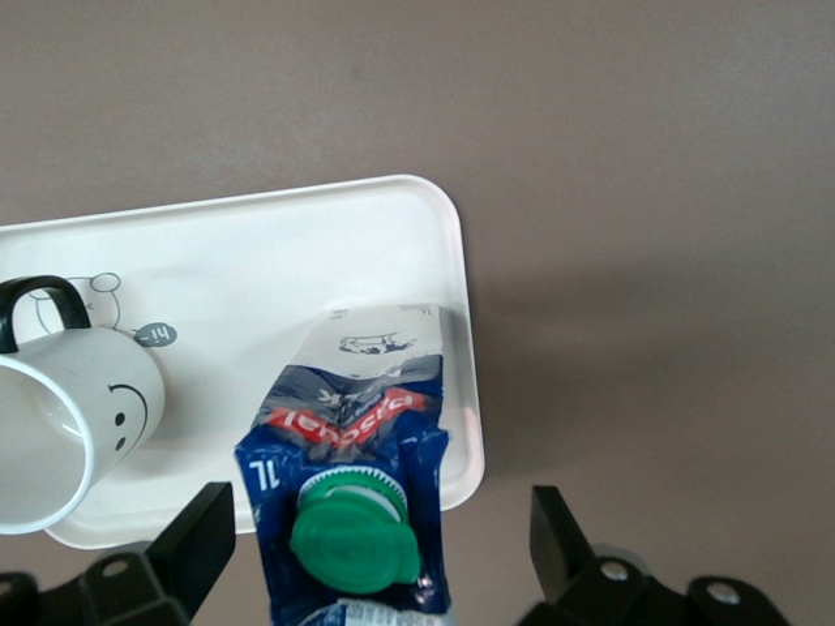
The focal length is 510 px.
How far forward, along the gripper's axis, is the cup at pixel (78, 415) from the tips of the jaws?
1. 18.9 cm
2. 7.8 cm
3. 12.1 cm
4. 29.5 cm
2.

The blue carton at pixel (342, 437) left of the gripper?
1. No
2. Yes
2.

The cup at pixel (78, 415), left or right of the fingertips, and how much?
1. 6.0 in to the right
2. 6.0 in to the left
2.

